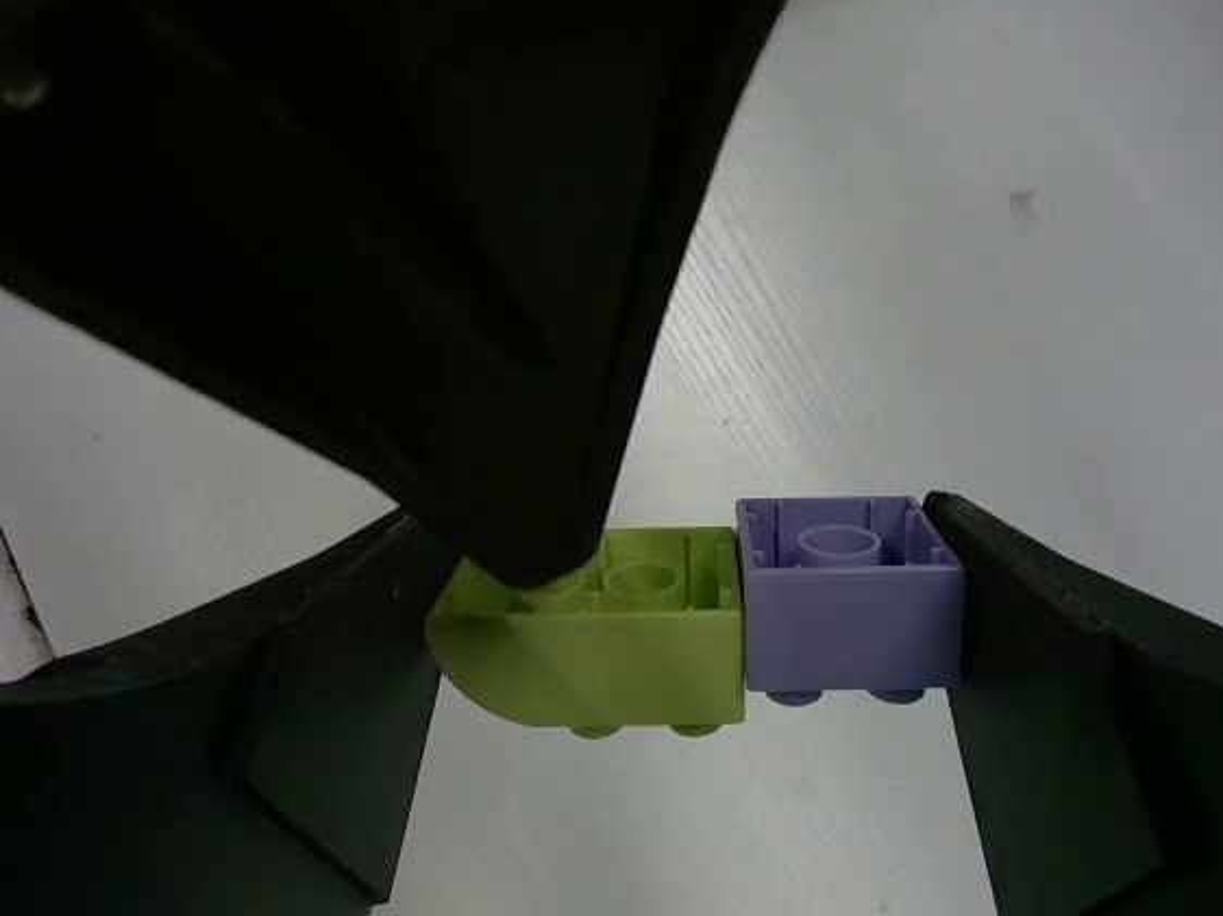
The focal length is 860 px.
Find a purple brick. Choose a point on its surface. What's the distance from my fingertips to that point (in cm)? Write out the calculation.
Where the fingertips would meet: pixel (689, 510), depth ≈ 14.9 cm
Purple brick: pixel (854, 584), depth ≈ 12.1 cm
Forward = object depth − fingertip depth = 12.1 − 14.9 = -2.8 cm
Right of the fingertips ≈ 2.3 cm
Down from the fingertips ≈ 0.7 cm
Distance = √(forward² + right² + down²) = √((-2.8)² + 2.3² + 0.7²) = 3.7 cm
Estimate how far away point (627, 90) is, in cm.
6.7
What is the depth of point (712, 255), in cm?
37.4
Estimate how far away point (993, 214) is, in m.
0.40
